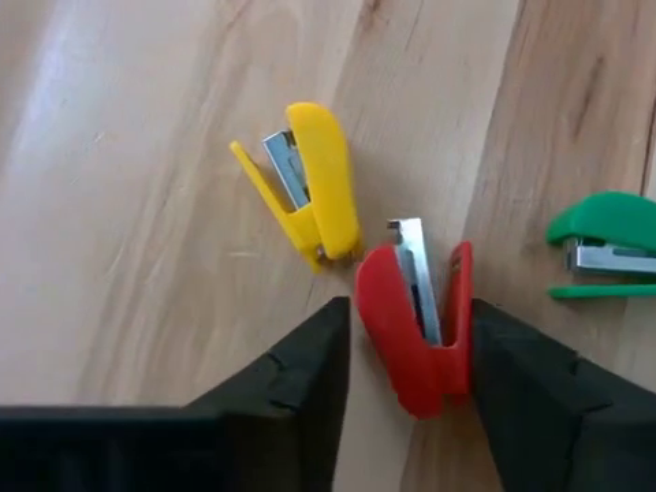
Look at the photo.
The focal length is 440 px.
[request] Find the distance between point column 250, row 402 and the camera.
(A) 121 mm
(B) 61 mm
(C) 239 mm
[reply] B
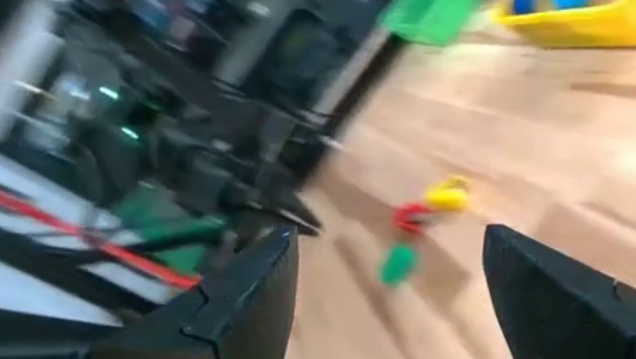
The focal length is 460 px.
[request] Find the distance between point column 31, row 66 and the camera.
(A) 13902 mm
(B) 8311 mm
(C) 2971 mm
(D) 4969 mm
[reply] C
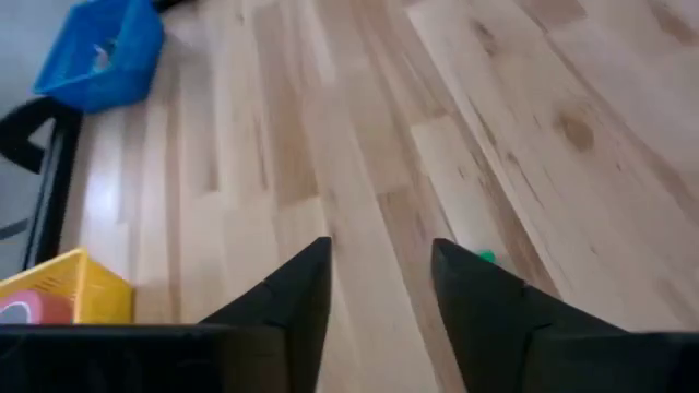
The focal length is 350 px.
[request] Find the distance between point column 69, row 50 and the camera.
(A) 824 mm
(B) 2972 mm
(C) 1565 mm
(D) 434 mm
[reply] D
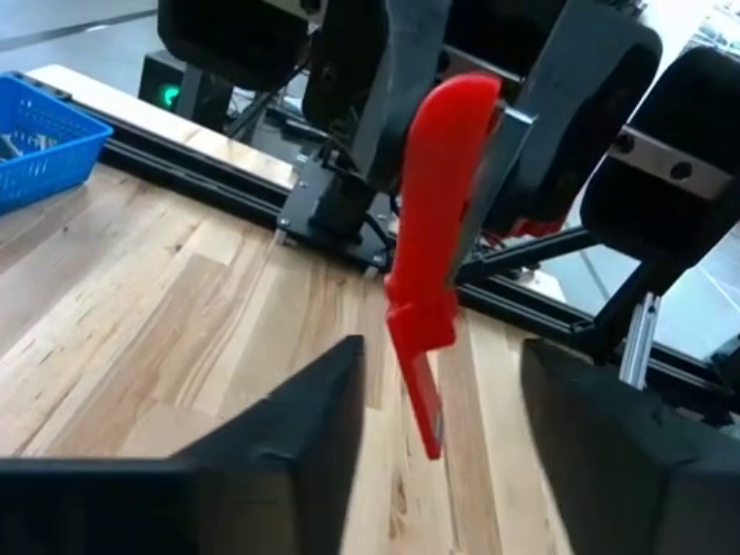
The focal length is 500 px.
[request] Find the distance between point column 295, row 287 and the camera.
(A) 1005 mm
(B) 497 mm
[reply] B
